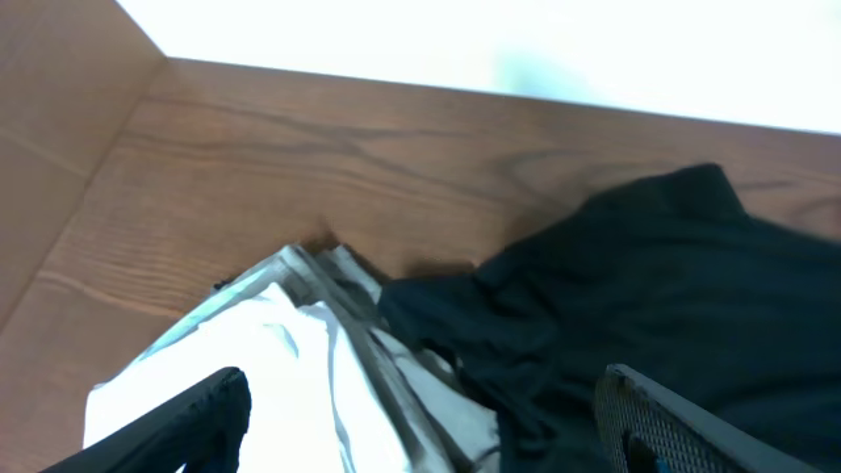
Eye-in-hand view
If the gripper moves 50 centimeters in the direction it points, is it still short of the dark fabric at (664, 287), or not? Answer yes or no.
no

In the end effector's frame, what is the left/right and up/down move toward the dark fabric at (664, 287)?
right: 23.0 centimeters, then down: 14.9 centimeters

